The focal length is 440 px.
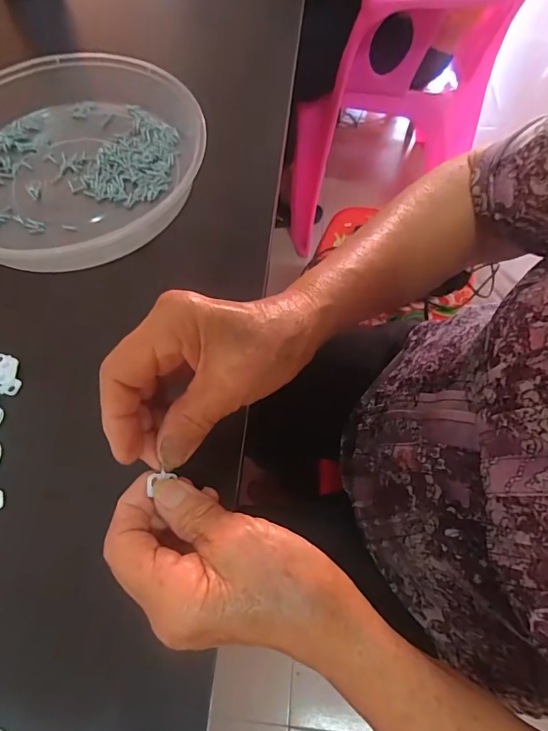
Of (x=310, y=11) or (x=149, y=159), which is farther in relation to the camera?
(x=310, y=11)

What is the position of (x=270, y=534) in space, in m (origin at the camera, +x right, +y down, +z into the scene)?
(-0.002, 0.075, 0.185)

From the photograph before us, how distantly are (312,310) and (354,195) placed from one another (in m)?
1.567

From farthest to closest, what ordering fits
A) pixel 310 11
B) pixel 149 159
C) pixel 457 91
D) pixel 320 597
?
1. pixel 457 91
2. pixel 310 11
3. pixel 149 159
4. pixel 320 597

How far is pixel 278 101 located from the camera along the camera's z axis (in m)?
0.824

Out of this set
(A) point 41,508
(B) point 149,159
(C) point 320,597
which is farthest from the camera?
(B) point 149,159

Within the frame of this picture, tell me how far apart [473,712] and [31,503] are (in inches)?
10.61

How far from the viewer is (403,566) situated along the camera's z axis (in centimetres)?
34.2

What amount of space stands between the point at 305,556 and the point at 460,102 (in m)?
1.276

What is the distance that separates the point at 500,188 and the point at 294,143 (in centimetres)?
97.7

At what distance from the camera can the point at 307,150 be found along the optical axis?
117.8cm

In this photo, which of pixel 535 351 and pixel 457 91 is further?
pixel 457 91

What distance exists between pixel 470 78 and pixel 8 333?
119.3 centimetres

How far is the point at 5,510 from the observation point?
257 mm

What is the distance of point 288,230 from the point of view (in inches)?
54.05

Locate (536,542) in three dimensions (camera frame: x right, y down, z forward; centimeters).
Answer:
(13.5, 9.3, 22.5)

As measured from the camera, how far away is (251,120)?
834mm

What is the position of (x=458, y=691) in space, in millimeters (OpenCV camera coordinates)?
(89, 158, 201)

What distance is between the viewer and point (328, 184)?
5.357ft

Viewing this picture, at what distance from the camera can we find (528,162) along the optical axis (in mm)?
271

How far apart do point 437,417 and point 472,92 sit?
3.685 feet

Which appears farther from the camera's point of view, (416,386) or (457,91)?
(457,91)

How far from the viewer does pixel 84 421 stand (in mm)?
307
